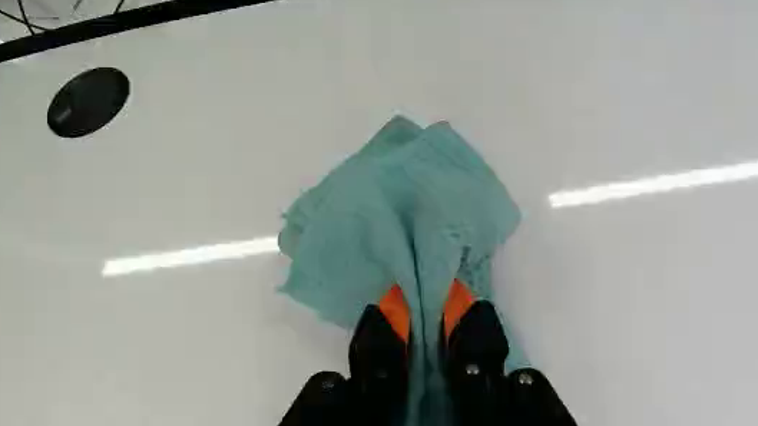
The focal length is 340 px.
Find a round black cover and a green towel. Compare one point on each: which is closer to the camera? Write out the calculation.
Round black cover: pixel (89, 101), depth ≈ 34.5 cm
Green towel: pixel (401, 214), depth ≈ 17.6 cm
Comparison: 17.6 < 34.5
Closer to the camera: green towel
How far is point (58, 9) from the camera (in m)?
0.379
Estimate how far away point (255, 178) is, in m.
0.302
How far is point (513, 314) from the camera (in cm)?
24.2
